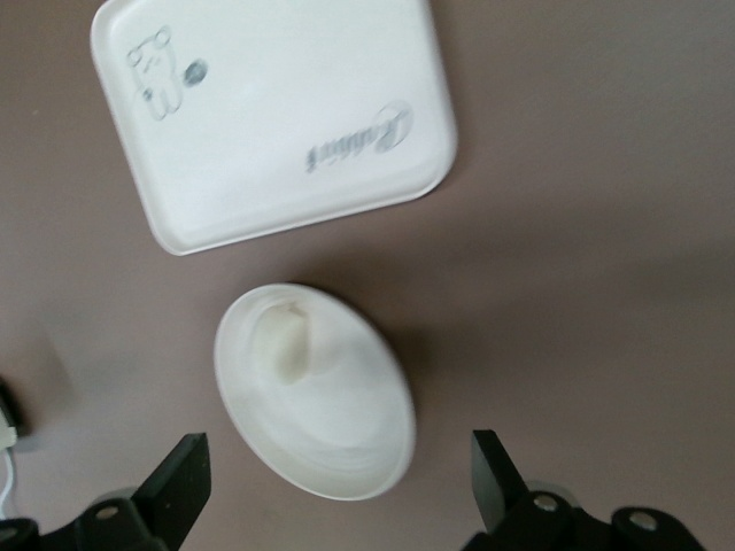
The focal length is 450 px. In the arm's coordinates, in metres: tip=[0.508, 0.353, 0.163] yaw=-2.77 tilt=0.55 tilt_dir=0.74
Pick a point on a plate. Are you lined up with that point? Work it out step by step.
Plate: at (345, 431)
Going straight down, the gripper lands at: (471, 303)
Error right in the picture ≈ -0.093 m
Error up in the picture ≈ -0.123 m
Picture right, in the arm's axes = (cos(yaw), sin(yaw)) = (cos(-2.77), sin(-2.77)) = (-0.932, -0.363)
Picture up, in the arm's axes = (-sin(yaw), cos(yaw)) = (0.363, -0.932)
Move = error right × picture right + error up × picture up = -0.093 × (-0.932, -0.363) + (-0.123) × (0.363, -0.932) = (0.042, 0.148) m
Target = tip + move = (0.508, 0.353) + (0.042, 0.148) = (0.550, 0.501) m
Distance to move = √(0.042² + 0.148²) = 0.154 m
Lined up (within 0.02 m)? 0.154 ≥ 0.02, so no
